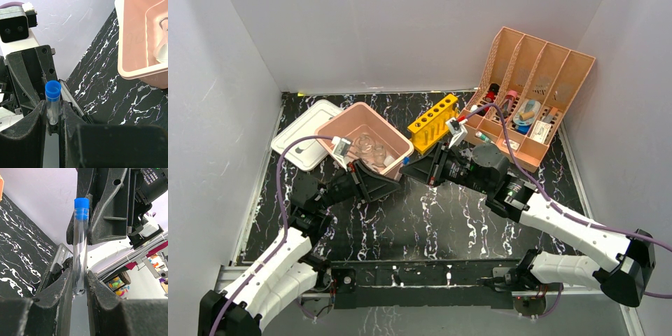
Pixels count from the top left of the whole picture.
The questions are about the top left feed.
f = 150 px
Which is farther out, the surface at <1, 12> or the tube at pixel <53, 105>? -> The surface at <1, 12>.
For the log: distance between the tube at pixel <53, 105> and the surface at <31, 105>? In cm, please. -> Approximately 7.6 centimetres.
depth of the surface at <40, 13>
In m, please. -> Approximately 0.604 metres.
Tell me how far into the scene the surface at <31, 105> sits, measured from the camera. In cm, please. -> Approximately 20.2 centimetres.
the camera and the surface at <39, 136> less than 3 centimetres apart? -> No.
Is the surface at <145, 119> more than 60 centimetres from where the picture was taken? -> No.
